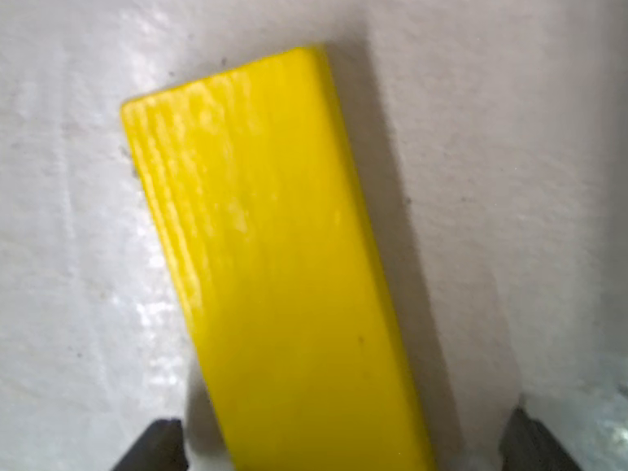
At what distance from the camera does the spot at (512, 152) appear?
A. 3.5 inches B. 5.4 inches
A
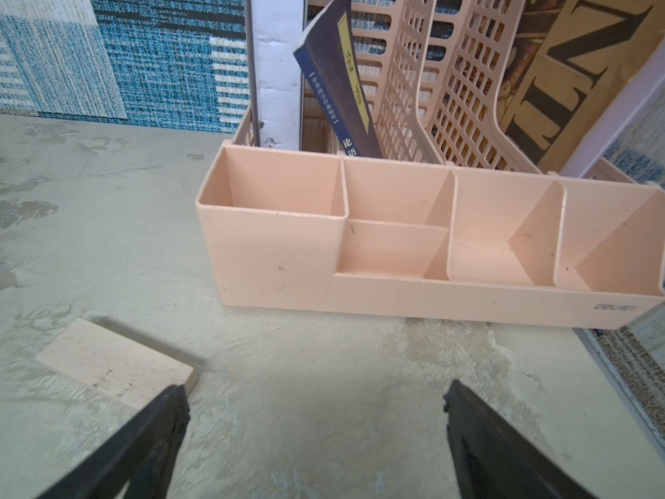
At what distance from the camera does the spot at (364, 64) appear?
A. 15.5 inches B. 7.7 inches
A
